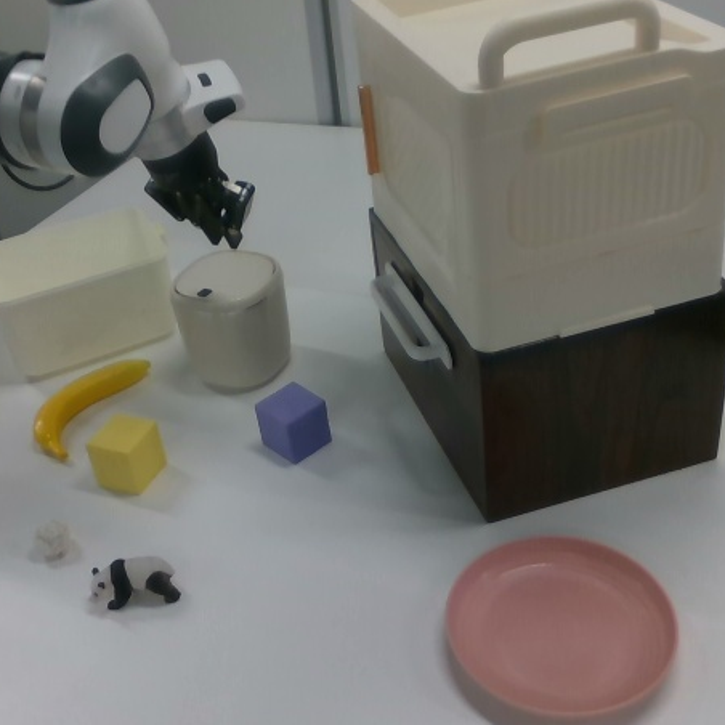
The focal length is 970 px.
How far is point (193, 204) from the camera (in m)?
1.075
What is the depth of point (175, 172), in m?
0.991
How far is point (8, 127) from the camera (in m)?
0.854
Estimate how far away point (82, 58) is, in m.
0.833
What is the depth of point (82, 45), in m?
0.834
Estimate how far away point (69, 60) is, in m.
0.832
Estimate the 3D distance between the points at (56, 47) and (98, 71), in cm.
4.1
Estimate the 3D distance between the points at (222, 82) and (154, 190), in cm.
17.3
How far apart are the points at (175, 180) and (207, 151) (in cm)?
4.5
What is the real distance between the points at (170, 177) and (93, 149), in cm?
15.9
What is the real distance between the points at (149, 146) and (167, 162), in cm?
3.2
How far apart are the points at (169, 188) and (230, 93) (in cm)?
12.4
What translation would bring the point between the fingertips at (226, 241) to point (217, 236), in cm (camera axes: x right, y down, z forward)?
-1.1, -0.6, 0.1
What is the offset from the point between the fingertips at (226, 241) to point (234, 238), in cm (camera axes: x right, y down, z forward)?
1.1, -0.1, -2.6
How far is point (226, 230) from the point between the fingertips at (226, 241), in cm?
4.6
